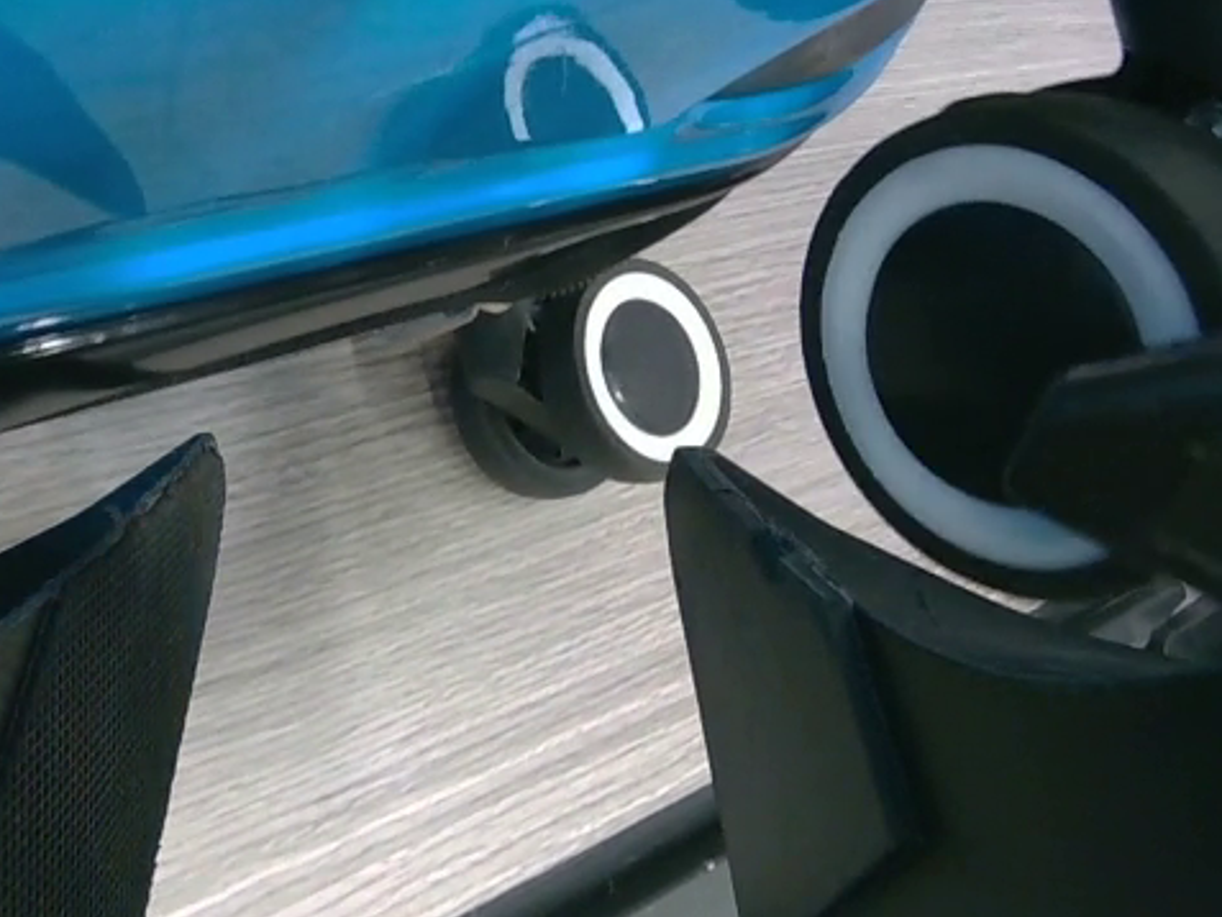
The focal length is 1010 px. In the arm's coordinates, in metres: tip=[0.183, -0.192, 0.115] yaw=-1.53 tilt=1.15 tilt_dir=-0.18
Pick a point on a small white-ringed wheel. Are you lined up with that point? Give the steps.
Small white-ringed wheel: pixel (654, 367)
Spot straight below the gripper: (260, 512)
Gap right in the image ≈ 0.079 m
Gap up in the image ≈ 0.033 m
Image right, in the arm's axes = (cos(yaw), sin(yaw)) = (cos(-1.53), sin(-1.53)) = (0.041, -0.999)
Image up, in the arm's axes = (-sin(yaw), cos(yaw)) = (0.999, 0.041)
Move = gap right × image right + gap up × image up = 0.079 × (0.041, -0.999) + 0.033 × (0.999, 0.041) = (0.036, -0.078) m
Target = tip + move = (0.183, -0.192) + (0.036, -0.078) = (0.219, -0.270) m
Length of the move = √(0.036² + (-0.078)²) = 0.086 m
Lined up (within 0.02 m)? 0.086 ≥ 0.02, so no
